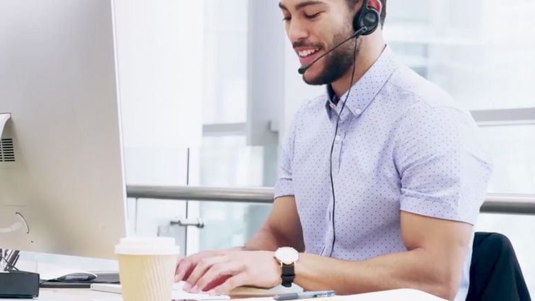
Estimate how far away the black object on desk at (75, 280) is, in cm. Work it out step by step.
Opposite edges: (40, 280), (119, 279)
Real span ≈ 12.3 cm
Apparent span = √((119 - 40)² + (280 - 279)²) = 79 px
Focal length ≈ 1710 px
Depth = focal length · real span / apparent span = 1710 · 12.3 / 79 = 266.2 cm
